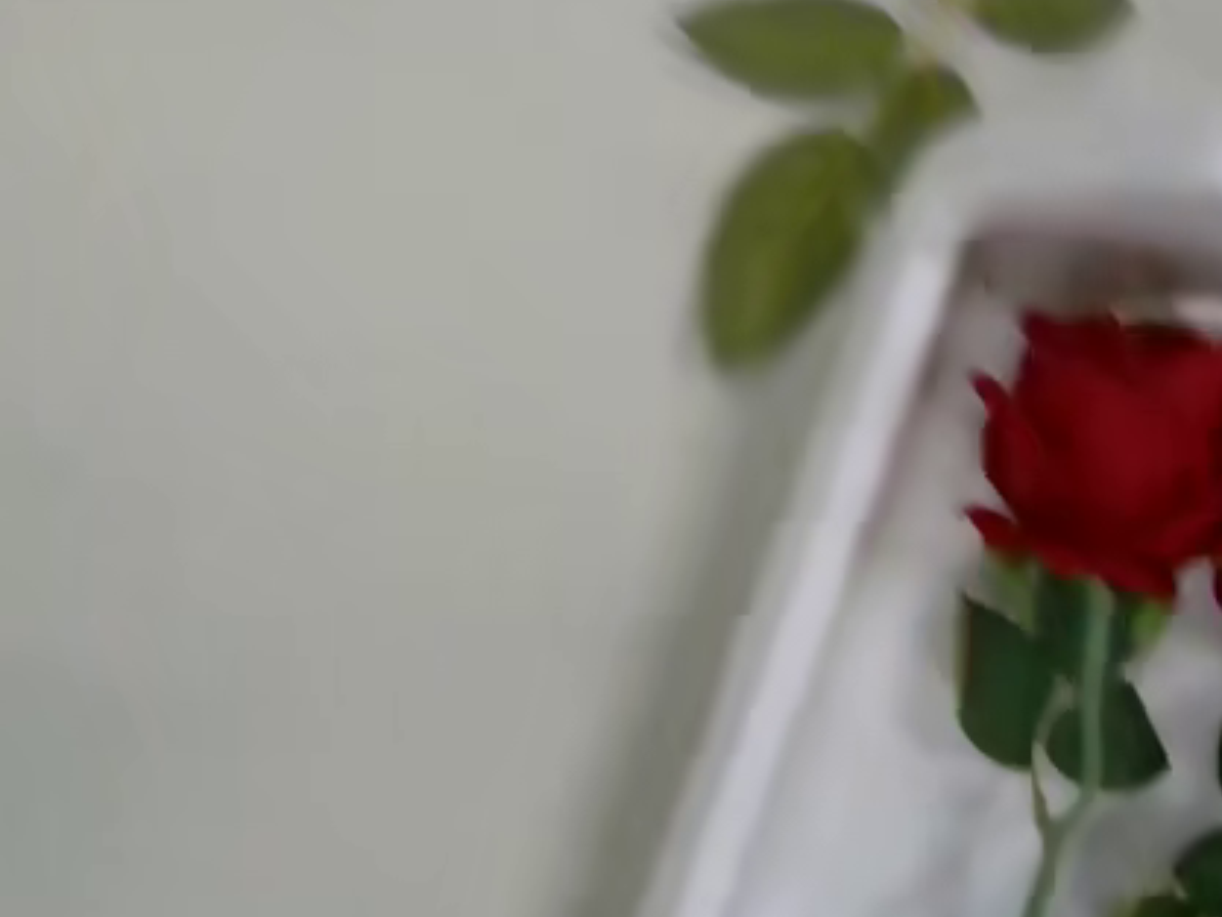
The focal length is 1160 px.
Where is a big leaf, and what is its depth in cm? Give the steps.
Position in the image: (804, 39)
Endpoints: (706, 56), (897, 30)
Span in pixels = √((897 - 706)² + (56 - 30)²) = 193 px
Physical span ≈ 5.2 cm
Depth = focal length · physical span / span in pixels = 1160 · 5.2 / 193 = 31.3 cm
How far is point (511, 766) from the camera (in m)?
0.335
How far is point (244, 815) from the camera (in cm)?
32.9
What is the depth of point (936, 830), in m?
0.346
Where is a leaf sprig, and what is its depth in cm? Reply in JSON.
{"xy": [871, 92], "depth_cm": 31.4}
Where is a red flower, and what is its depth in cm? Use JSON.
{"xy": [1126, 458], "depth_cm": 25.7}
